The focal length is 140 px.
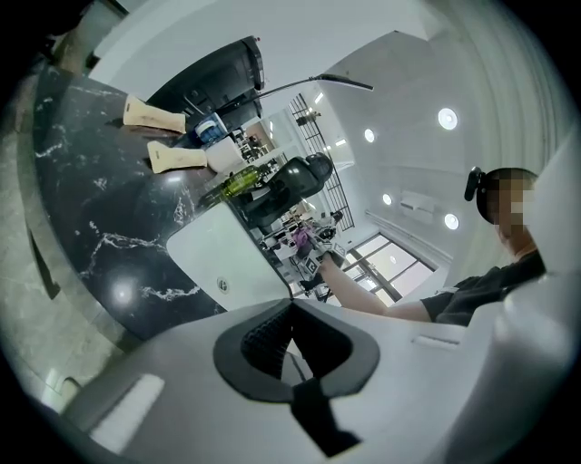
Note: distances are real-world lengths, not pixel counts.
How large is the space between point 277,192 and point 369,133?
17.948 ft

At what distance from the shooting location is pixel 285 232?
0.50 meters

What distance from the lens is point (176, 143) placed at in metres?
0.21

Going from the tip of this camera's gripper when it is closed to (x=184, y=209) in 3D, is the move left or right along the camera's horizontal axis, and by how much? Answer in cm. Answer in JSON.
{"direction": "left", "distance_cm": 17.5}

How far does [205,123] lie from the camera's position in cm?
28.1

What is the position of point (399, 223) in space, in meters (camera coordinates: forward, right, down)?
(5.049, 4.791, -0.361)

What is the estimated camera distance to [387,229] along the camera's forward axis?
18.459 feet

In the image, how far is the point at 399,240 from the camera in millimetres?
4851

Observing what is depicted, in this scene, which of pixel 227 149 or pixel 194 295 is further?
pixel 227 149

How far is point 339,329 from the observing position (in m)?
0.06

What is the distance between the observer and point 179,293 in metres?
0.12

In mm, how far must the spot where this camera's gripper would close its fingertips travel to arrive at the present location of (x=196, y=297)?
124

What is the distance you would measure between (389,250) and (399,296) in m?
2.21

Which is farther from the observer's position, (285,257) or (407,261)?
(407,261)

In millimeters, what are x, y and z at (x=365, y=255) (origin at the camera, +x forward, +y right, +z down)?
(5728, 3418, 1072)

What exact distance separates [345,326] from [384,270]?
6060 mm

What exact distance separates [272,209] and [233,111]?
1.29 m

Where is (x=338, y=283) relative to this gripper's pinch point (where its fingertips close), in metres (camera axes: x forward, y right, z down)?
(0.286, 0.140, 0.107)

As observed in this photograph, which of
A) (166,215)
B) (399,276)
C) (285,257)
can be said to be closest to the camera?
(166,215)

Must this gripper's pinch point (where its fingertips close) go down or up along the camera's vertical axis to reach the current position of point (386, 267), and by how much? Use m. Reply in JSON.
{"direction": "down", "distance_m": 1.386}

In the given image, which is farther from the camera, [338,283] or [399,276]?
[399,276]

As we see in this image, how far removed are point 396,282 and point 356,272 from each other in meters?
1.63

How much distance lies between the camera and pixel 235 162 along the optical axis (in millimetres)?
387

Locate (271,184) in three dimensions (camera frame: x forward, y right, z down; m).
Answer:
(1.061, -0.146, -0.380)

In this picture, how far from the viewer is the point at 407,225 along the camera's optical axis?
462.2 cm

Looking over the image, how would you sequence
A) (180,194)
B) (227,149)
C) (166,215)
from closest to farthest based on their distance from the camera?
(166,215)
(180,194)
(227,149)
